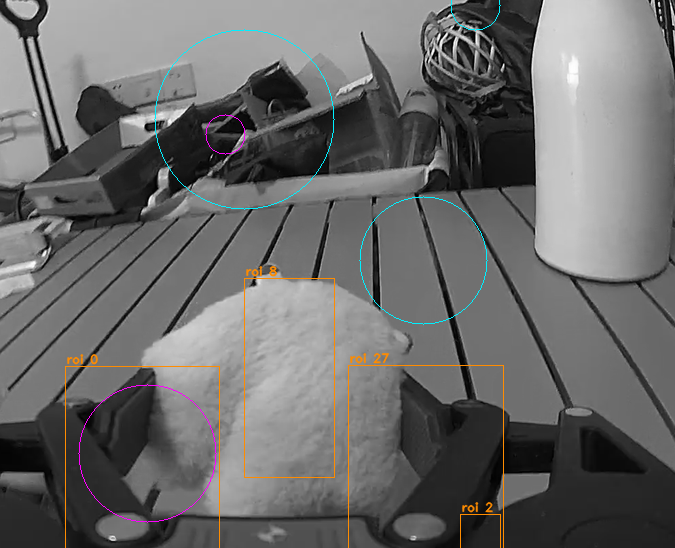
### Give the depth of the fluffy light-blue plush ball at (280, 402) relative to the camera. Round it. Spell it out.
Eleven centimetres.

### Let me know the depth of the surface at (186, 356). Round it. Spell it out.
Twelve centimetres.

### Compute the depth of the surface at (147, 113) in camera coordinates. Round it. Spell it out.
One hundred six centimetres.

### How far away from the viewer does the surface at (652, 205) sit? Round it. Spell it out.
Thirty-seven centimetres.

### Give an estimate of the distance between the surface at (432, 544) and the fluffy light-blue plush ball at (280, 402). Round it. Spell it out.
Six centimetres.

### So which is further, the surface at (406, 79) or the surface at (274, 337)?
The surface at (406, 79).

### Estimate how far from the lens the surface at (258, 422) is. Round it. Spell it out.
Eleven centimetres.

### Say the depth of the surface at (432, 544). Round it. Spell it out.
Six centimetres.

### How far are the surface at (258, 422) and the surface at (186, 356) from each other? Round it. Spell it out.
Three centimetres.

